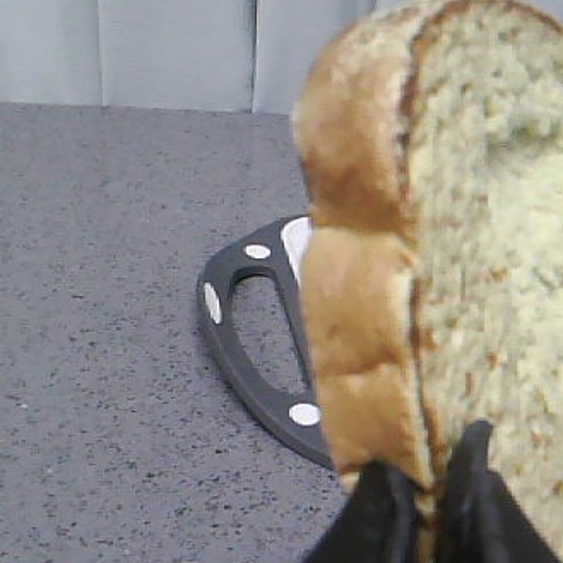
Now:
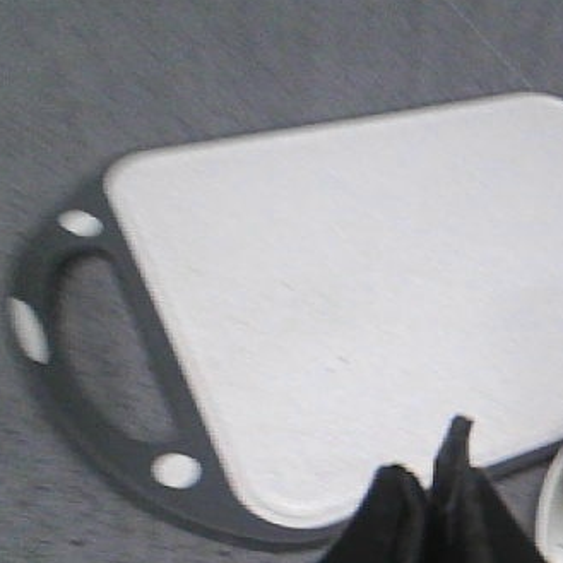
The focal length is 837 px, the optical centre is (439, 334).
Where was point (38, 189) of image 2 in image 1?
[223, 228]
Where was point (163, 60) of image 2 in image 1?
hidden
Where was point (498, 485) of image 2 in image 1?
out of view
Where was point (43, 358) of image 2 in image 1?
[218, 321]
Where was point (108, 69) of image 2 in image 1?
[286, 161]
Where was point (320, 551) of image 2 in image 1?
hidden
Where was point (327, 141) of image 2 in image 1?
hidden
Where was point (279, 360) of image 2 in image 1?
hidden
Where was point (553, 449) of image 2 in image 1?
out of view
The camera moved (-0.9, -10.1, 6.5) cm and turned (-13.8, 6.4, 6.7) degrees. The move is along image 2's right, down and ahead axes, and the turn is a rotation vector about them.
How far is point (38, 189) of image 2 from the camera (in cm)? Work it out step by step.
In image 1: (223, 228)
Lens distortion: small
Corrected for the turn = (223, 228) rotated by (13.8, -6.4, -6.7) degrees = (78, 39)
Shift in y = 39 - 189 = -150 px
Pixels from centre = 39 - 334 = -295 px
Depth = (focal length × move down - pixels from centre × move ahead) / shift = (837 × (-10.1) - (-295) × 6.5) / (-150) = (-8453.7 - (-1917.5)) / (-150) = -6536.2 / (-150) = 43.6 cm
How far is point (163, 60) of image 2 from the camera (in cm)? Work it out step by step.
In image 1: hidden, so can't triangulate
Depth ≈ 53.1 cm
